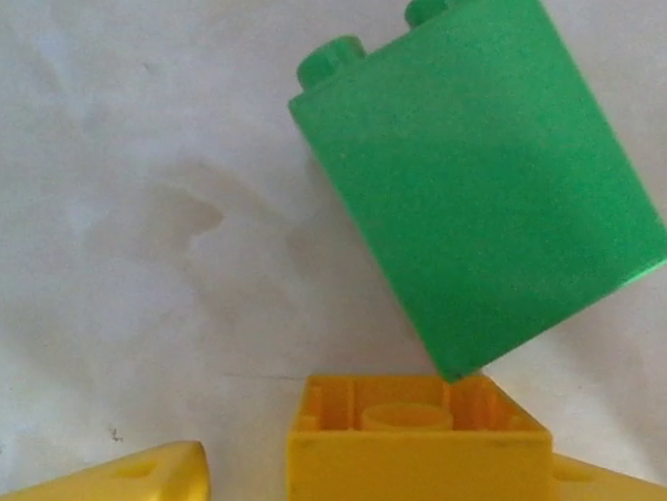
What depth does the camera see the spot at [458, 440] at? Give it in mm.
Approximately 65mm.
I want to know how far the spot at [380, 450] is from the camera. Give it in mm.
Its depth is about 66mm.
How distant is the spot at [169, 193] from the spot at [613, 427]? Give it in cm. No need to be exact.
About 9cm apart.
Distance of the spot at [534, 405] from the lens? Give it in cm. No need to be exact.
That's 10cm.
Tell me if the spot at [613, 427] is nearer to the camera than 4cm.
no
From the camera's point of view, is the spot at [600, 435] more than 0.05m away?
yes
